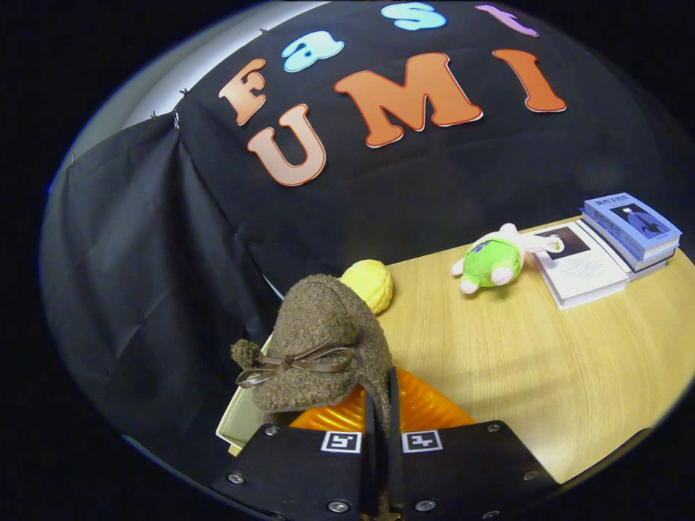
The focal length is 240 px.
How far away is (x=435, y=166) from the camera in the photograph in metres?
0.616

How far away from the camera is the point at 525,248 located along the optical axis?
14.31 inches

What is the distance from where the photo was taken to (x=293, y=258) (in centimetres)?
107.4

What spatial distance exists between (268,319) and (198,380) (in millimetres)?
476

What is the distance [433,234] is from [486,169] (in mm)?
308

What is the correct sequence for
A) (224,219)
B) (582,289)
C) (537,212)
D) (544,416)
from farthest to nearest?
(224,219) → (537,212) → (582,289) → (544,416)

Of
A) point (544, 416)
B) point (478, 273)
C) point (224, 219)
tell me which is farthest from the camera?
point (224, 219)

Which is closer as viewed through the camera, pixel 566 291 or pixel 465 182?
pixel 566 291

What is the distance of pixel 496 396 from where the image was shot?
0.793 ft

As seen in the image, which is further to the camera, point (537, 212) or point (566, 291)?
point (537, 212)

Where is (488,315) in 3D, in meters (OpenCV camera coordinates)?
(0.266, 0.121, 0.384)

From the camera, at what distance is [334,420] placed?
0.273 feet

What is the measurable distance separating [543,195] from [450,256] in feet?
1.284

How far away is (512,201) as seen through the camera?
22.73 inches

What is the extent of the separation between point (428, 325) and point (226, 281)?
32.86 inches

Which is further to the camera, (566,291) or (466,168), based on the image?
(466,168)

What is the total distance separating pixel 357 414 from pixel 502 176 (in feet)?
2.431

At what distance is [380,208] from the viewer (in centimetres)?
77.2

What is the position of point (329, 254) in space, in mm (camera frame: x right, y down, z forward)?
(-74, -29, 976)

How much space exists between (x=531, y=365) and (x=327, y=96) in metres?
0.924

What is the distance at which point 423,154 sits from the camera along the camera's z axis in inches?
23.94

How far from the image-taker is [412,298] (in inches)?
21.64

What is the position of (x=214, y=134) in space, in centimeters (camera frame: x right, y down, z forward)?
(-62.3, -64.0, 79.1)
